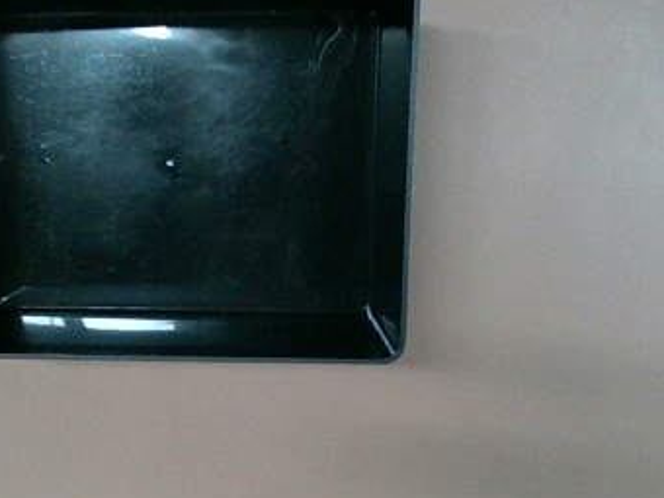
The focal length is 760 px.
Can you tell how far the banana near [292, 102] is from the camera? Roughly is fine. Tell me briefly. This photo doesn't show any banana.
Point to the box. [166, 178]
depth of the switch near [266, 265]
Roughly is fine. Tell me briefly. I don't see the switch anywhere in the frame.
